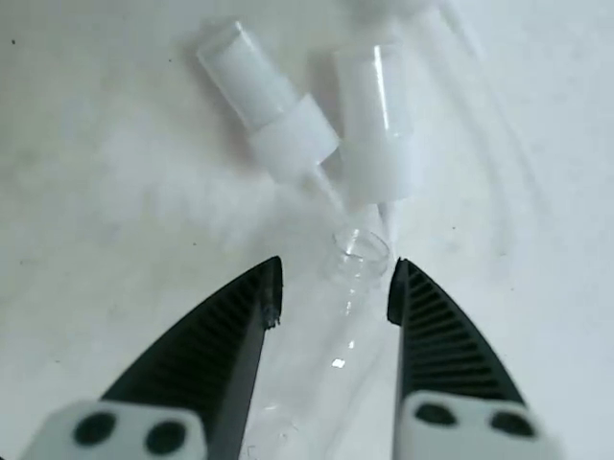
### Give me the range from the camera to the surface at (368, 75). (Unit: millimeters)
Around 131 millimeters

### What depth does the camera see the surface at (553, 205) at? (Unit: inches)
Around 6.0 inches

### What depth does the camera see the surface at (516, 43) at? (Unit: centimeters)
Around 13.2 centimeters

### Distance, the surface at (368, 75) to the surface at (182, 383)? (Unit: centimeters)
Around 9.9 centimeters

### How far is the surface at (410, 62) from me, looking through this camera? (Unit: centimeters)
Around 13.3 centimeters

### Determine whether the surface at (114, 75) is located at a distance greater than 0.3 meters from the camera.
No

